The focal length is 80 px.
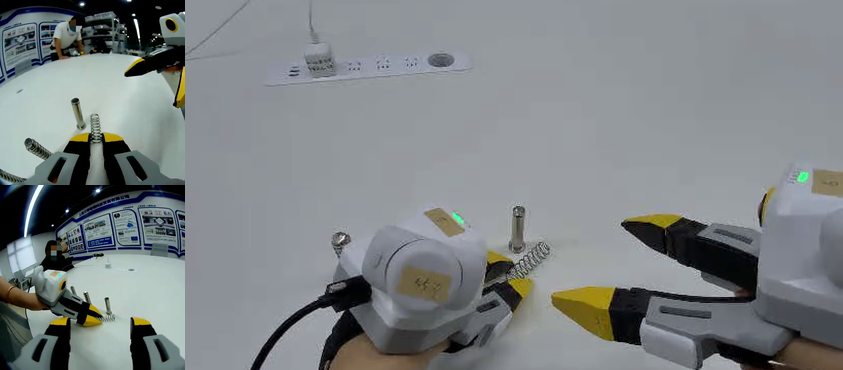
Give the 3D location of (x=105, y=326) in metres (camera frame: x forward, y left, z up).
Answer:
(0.180, -0.032, -0.126)

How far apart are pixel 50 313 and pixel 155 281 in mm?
477

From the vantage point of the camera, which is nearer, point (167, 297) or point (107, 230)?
point (167, 297)

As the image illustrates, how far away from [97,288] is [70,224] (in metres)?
3.752

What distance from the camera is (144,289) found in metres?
0.273

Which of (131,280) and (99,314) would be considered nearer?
(99,314)

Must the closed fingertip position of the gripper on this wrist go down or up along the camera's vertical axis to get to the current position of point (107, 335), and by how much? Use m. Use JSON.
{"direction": "down", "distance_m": 0.071}

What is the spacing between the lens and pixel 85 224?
2.534 metres

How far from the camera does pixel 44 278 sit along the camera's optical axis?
0.142 m

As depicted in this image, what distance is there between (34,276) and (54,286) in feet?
0.156

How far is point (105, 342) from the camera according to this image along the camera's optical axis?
0.453 feet

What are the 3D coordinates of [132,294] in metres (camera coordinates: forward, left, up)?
(0.266, -0.145, -0.064)

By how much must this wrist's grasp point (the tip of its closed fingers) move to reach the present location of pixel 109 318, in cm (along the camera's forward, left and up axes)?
(7.9, -2.8, -4.7)

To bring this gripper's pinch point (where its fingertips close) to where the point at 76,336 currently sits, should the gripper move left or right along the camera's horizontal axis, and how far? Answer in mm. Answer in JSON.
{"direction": "left", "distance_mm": 63}

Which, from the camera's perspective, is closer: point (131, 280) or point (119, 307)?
point (119, 307)

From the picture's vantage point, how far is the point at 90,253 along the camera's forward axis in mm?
3055

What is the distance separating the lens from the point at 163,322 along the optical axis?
0.122 m

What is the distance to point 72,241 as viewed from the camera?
3.430 metres

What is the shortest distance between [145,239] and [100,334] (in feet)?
7.220

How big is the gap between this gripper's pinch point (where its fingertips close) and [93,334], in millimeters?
86

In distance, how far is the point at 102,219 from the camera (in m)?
2.048

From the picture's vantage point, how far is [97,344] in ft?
0.443

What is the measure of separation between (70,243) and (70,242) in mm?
49

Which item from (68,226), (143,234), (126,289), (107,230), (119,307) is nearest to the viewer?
(119,307)

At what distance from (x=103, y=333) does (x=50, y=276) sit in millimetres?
178

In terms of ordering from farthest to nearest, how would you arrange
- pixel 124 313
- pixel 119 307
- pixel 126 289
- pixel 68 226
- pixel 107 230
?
pixel 68 226 > pixel 107 230 > pixel 126 289 > pixel 119 307 > pixel 124 313

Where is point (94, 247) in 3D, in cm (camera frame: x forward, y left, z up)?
(277.6, -6.0, 108.8)
